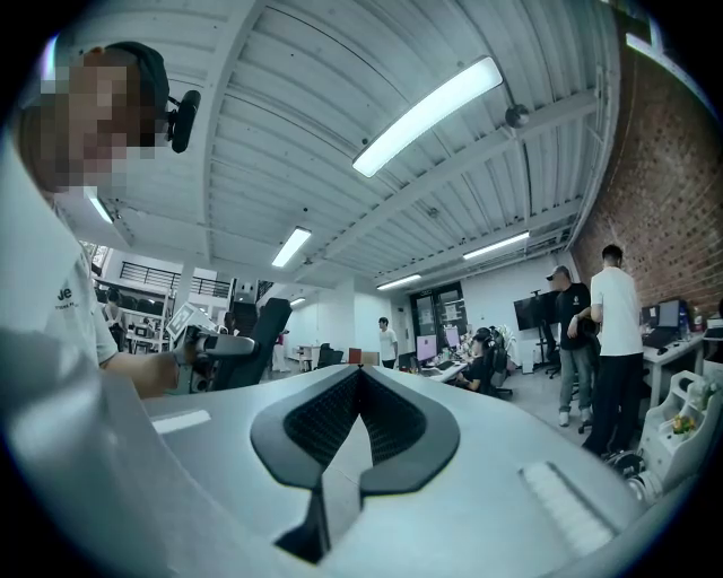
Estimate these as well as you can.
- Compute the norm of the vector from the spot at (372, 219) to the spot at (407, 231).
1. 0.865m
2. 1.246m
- 1.
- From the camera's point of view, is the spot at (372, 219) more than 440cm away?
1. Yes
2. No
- 2.
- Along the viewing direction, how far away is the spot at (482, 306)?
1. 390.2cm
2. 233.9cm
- 1.
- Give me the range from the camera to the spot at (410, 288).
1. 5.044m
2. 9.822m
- 1.
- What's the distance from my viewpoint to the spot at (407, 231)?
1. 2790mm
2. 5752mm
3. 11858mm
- 1.
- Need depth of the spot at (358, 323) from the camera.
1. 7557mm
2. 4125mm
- 2.
